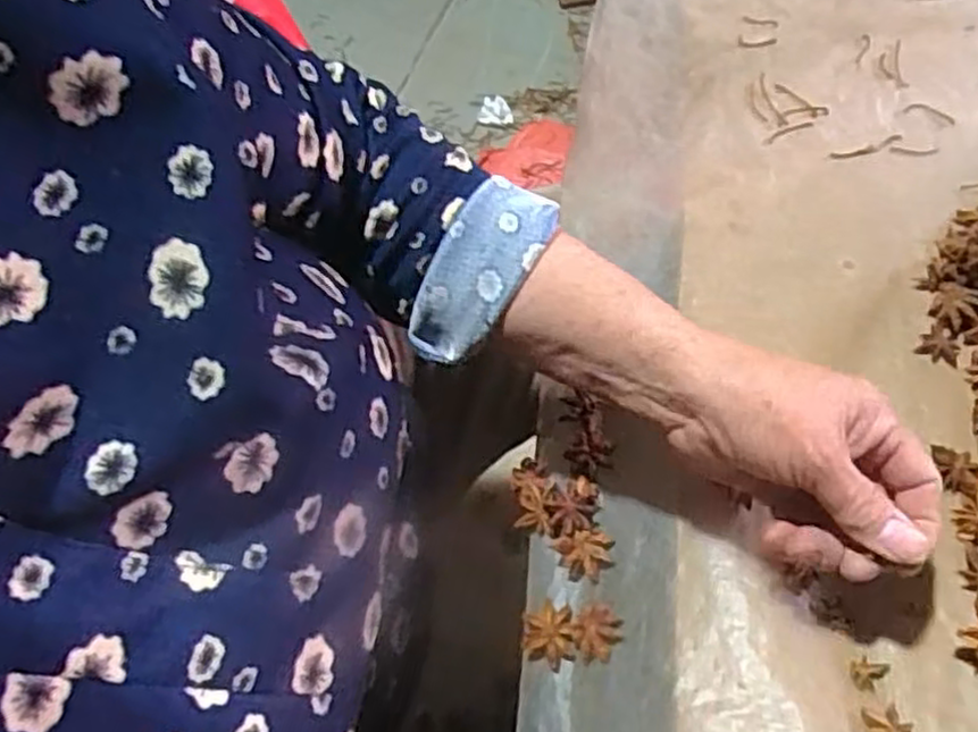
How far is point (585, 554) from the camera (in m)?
0.41
